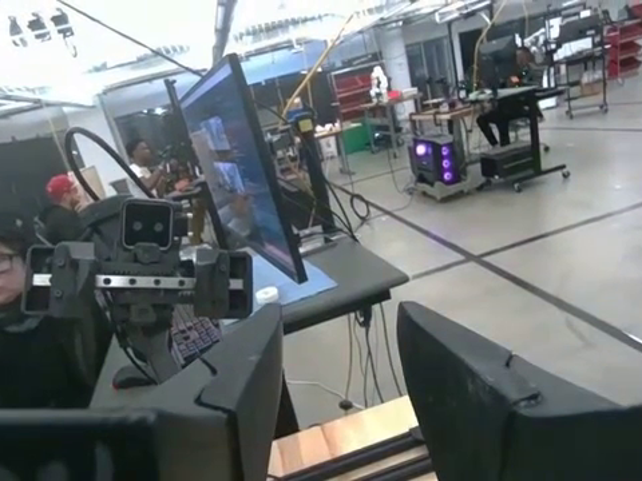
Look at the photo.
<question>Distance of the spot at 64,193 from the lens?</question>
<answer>That's 10.0 ft.</answer>
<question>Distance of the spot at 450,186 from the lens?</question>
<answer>That's 15.3 ft.</answer>
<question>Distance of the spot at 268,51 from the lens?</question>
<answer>That's 14.8 ft.</answer>
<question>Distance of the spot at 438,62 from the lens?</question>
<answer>That's 16.8 ft.</answer>
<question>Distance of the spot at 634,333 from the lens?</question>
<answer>That's 7.1 ft.</answer>
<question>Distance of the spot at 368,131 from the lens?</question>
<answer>That's 17.4 ft.</answer>
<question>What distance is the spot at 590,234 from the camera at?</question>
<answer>Around 10.6 ft.</answer>
